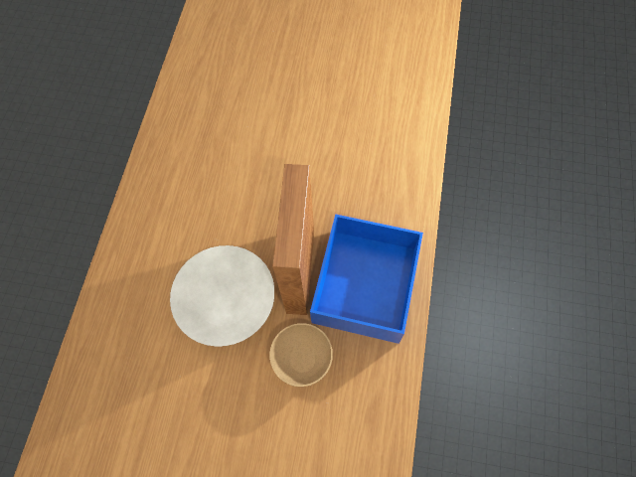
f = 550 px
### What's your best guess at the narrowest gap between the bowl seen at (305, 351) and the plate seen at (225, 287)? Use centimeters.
4.2 centimeters

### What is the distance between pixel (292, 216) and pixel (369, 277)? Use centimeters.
27.7 centimeters

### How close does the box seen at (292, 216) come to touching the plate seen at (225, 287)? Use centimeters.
2.2 centimeters

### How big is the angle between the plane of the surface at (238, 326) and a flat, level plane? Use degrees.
24°

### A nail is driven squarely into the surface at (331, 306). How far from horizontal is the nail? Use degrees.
90°

